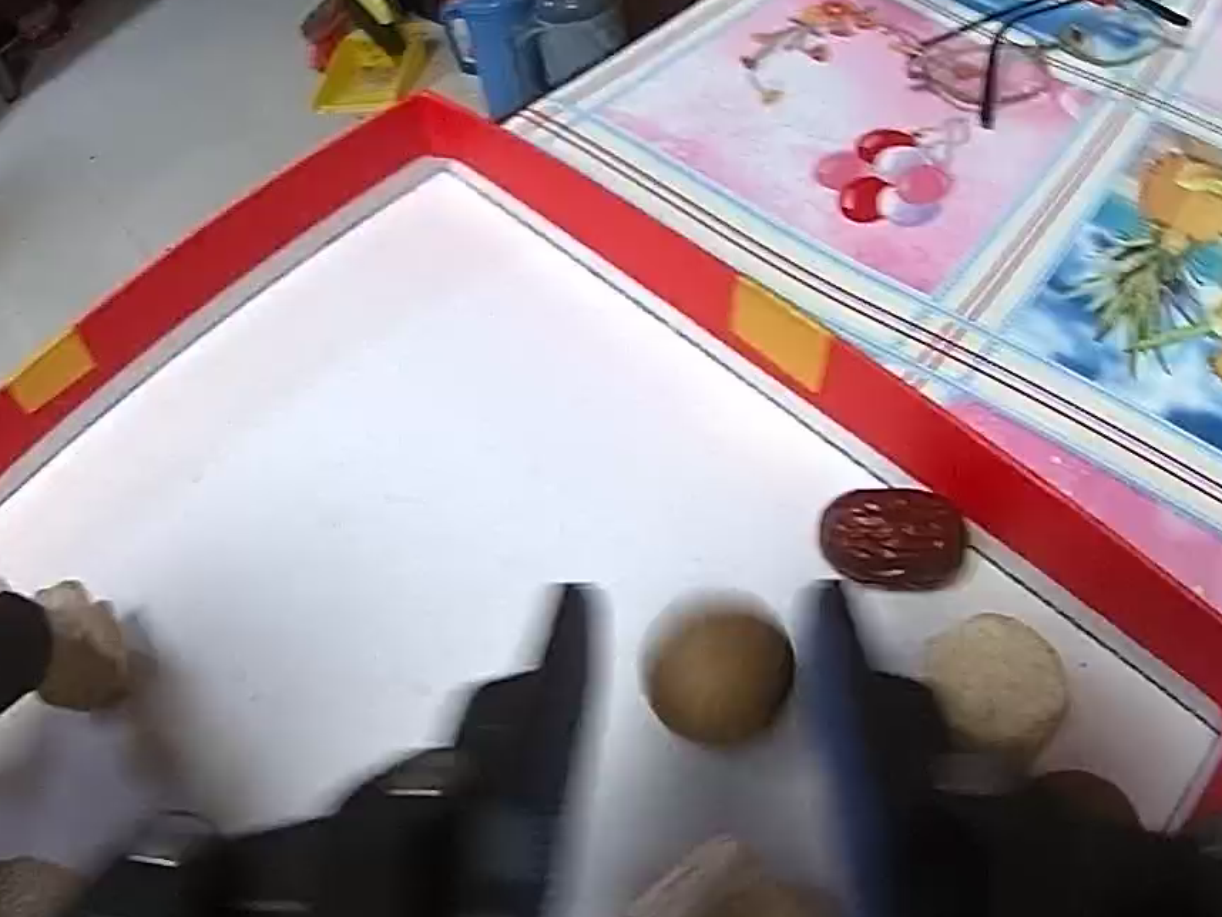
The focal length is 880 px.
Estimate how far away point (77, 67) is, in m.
2.430
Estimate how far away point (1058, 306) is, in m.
0.213
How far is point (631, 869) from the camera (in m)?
0.133
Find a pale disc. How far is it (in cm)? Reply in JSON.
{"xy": [994, 681], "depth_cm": 13.7}
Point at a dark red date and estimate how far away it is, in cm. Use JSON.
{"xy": [892, 538], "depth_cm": 15.7}
